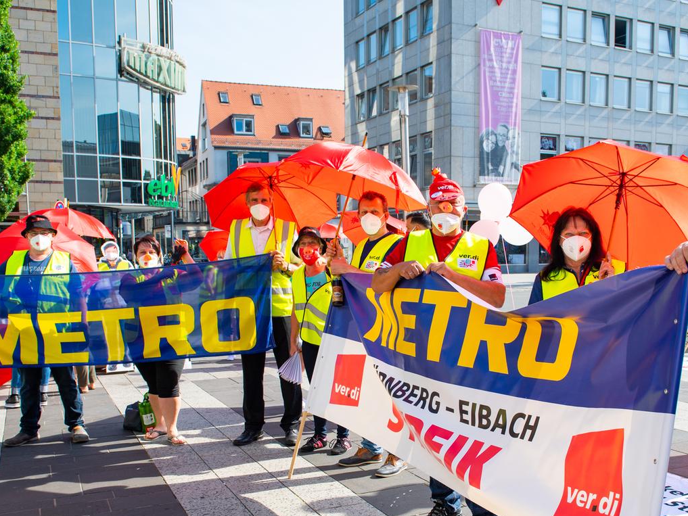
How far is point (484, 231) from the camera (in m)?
6.129
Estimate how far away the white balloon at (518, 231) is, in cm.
642.6
